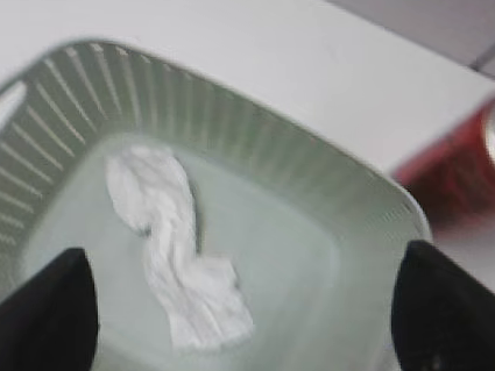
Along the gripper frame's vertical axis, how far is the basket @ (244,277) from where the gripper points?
13.1 cm down
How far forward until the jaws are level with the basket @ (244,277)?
19.4 cm
